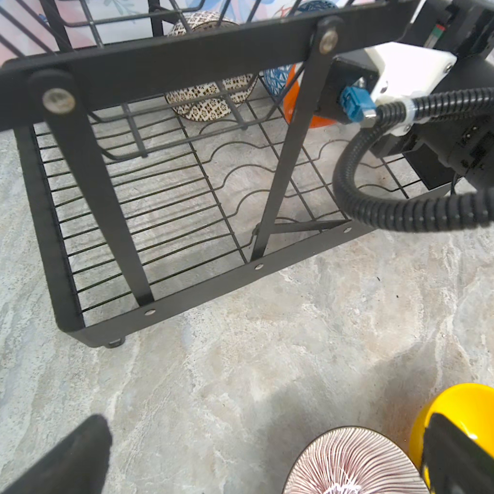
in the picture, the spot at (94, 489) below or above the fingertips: below
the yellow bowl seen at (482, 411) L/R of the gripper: right
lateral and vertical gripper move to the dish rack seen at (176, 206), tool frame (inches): 3.8 to the left; 1.5 down
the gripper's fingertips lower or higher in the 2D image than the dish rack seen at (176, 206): lower
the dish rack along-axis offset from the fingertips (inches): 10.9
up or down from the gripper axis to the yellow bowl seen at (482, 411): down
